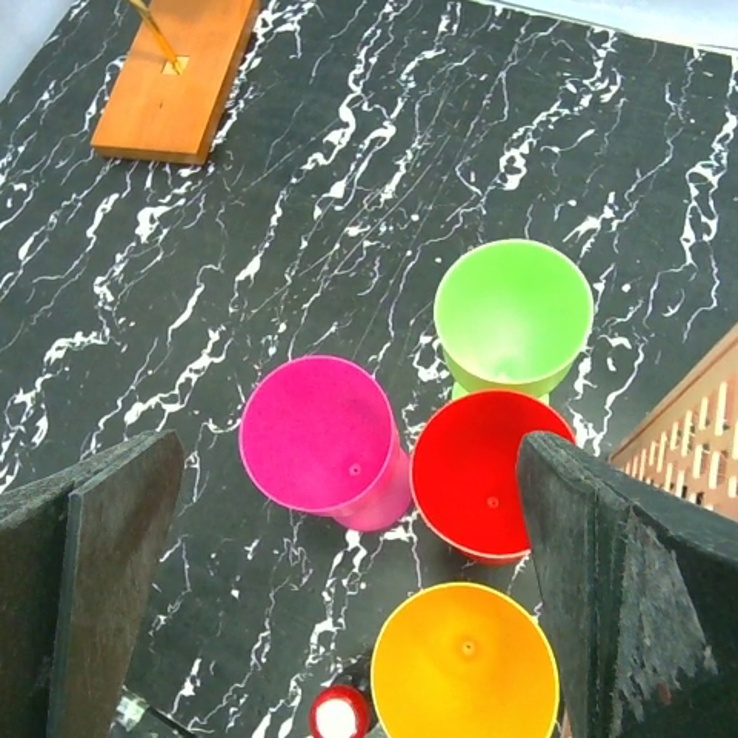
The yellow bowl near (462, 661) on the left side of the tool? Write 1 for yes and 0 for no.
0
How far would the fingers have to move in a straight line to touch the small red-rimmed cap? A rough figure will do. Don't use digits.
twenty-seven centimetres
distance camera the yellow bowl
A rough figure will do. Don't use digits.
thirty-seven centimetres
